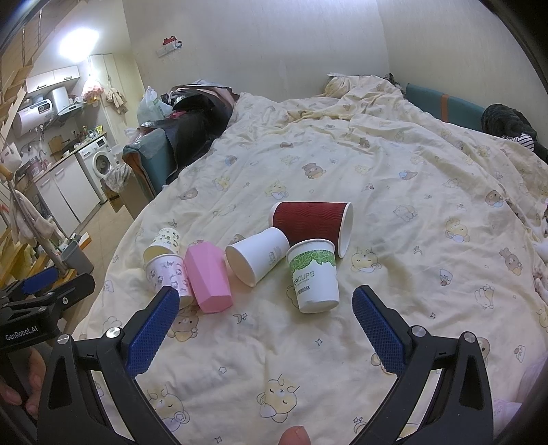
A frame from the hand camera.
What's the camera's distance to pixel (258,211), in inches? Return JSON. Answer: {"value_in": 17.8}
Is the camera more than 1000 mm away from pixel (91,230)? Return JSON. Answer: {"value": true}
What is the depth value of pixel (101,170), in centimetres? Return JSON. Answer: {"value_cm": 212.4}
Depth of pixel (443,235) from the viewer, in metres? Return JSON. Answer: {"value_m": 0.282}
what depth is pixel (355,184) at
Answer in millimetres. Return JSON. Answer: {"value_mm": 443}
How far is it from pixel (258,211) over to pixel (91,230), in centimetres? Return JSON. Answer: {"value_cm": 224.2}
